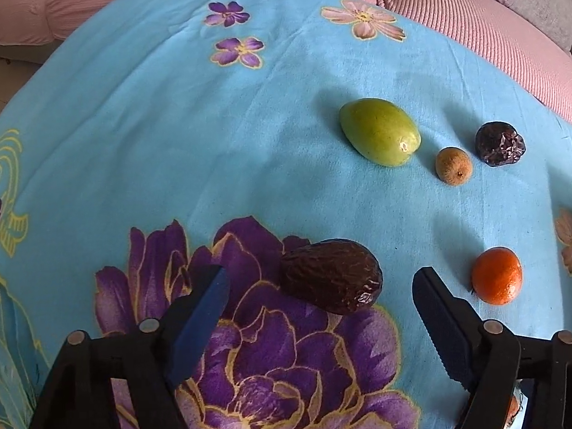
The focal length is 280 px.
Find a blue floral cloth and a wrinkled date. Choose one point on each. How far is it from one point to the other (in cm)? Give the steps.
Blue floral cloth: at (176, 143), depth ≈ 14.4 cm
Wrinkled date: at (331, 276), depth ≈ 10.9 cm
Offset across the image ≈ 10.6 cm
Depth offset = 14.4 − 10.9 = 3.5 cm
Distance = √(offset across the image² + depth offset²) = √(10.6² + 3.5²) = 11.2 cm
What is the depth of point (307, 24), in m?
0.220
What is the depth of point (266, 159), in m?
0.154
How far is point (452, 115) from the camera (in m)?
0.210
